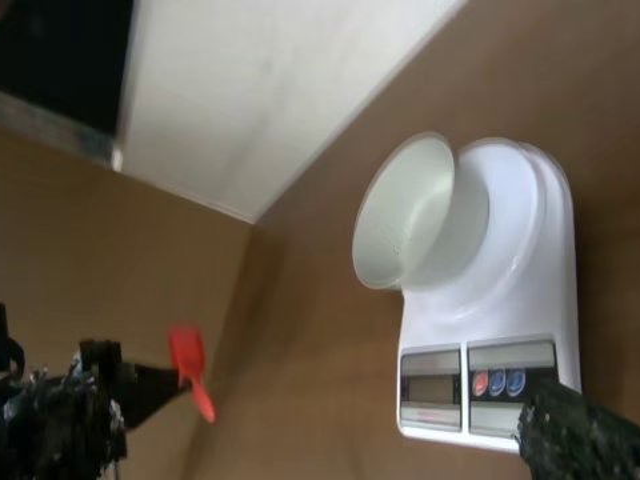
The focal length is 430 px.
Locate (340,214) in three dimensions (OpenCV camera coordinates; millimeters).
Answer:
(31, -39, 650)

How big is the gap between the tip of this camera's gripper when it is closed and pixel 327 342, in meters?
0.451

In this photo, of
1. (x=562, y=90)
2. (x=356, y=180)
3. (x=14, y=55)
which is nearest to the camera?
(x=562, y=90)

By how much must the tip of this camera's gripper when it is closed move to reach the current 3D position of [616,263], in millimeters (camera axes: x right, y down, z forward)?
(173, -21, 154)

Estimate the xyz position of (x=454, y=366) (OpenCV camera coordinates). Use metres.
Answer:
(0.095, 0.090, 0.306)

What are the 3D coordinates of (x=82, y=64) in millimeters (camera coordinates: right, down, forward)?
(-506, -373, 916)

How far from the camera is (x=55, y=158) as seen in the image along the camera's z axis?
1.001m

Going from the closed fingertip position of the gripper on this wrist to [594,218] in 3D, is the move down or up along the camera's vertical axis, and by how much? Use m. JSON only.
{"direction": "up", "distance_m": 0.049}

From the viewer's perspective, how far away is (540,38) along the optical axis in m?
0.388

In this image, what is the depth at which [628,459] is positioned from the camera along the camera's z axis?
6.4cm

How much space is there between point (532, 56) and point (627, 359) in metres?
0.282

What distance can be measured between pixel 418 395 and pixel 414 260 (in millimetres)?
106

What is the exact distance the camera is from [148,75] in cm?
76.3

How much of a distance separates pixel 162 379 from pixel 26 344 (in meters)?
0.640

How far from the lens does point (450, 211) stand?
10.70 inches

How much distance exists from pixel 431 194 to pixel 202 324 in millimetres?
786

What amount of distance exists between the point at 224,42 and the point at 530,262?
23.01 inches

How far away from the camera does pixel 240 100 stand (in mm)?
775

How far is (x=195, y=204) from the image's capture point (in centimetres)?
111.2

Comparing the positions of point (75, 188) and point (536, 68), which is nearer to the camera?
point (536, 68)

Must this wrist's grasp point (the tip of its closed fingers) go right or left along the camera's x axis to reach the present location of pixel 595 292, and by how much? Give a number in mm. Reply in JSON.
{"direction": "right", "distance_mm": 163}

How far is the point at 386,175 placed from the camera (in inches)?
14.48

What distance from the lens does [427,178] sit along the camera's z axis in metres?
0.360

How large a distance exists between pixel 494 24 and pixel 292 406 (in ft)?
1.665

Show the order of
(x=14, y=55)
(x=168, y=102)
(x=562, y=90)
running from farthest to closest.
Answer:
(x=14, y=55), (x=168, y=102), (x=562, y=90)

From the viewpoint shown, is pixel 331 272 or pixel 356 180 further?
pixel 356 180

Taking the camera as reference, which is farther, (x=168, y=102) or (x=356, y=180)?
(x=168, y=102)
